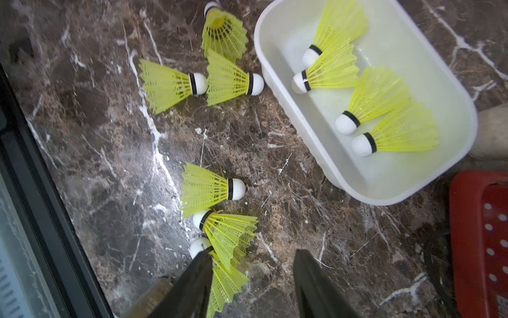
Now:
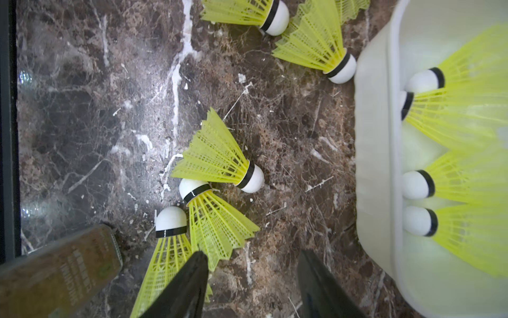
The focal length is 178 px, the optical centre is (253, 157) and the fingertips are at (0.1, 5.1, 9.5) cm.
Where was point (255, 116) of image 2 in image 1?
[219, 148]
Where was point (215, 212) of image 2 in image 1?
[221, 223]
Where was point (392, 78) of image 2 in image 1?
[271, 76]
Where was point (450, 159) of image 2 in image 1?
[356, 92]
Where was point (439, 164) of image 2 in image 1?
[352, 99]
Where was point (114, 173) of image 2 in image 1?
[151, 241]
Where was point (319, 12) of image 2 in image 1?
[214, 69]
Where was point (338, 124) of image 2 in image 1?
[275, 117]
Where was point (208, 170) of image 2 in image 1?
[202, 199]
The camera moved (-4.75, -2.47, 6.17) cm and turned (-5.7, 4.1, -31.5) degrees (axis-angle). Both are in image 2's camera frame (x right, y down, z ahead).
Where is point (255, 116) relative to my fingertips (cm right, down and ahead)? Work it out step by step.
In image 1: (219, 148)
Lens distortion: small
Corrected for the turn = (219, 148) rotated by (5.7, -4.1, 31.5) degrees = (221, 110)
Disparity in x = 221 - 255 = -34 px
Pixels from centre = 221 - 253 = -32 px
Depth = (focal length * move right - pixels from centre * move ahead) / disparity = (178 * (-4.75) - (-32) * 6.17) / (-34) = (-845.5 - (-197.44)) / (-34) = -648.06 / (-34) = 19.1 cm
Right of the camera: about 0.2 cm
Down from the camera: about -4.2 cm
From the fingertips = (right, down, depth) - fingertips = (0.2, -4.2, 19.1) - (0.1, 5.1, 9.5) = (0.1, -9.3, 9.6) cm
Between the fingers? no
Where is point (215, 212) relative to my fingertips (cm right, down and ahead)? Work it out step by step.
In image 1: (221, 223)
Lens distortion: small
Corrected for the turn = (221, 223) rotated by (5.7, -4.1, 31.5) degrees = (184, 176)
Disparity in y = 176 - 212 = -36 px
Pixels from centre = 176 - 157 = 19 px
Depth = (focal length * move down - pixels from centre * move ahead) / disparity = (178 * (-2.47) - 19 * 6.17) / (-36) = (-439.66 - 117.23) / (-36) = -556.89 / (-36) = 15.5 cm
Right of the camera: about -3.3 cm
Down from the camera: about 4.4 cm
From the fingertips = (right, down, depth) - fingertips = (-3.3, 4.4, 15.5) - (0.1, 5.1, 9.5) = (-3.4, -0.7, 6.0) cm
Between the fingers? no
